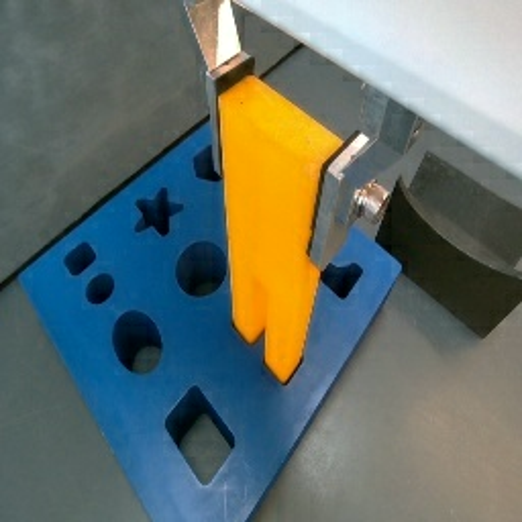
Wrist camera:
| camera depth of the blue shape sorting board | 25 centimetres |
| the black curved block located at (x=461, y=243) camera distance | 34 centimetres |
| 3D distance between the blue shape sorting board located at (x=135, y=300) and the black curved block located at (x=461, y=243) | 33 centimetres |
